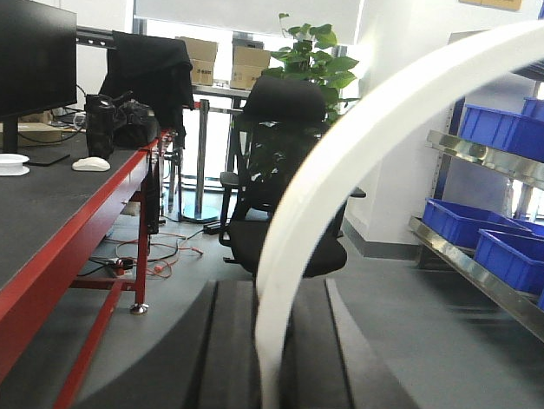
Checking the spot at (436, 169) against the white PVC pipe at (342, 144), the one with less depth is the white PVC pipe at (342, 144).
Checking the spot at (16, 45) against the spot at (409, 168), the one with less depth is the spot at (16, 45).
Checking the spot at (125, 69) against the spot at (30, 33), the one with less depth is the spot at (30, 33).
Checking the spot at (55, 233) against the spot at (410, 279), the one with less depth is the spot at (55, 233).
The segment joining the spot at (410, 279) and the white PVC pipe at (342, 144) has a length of 9.9 feet.
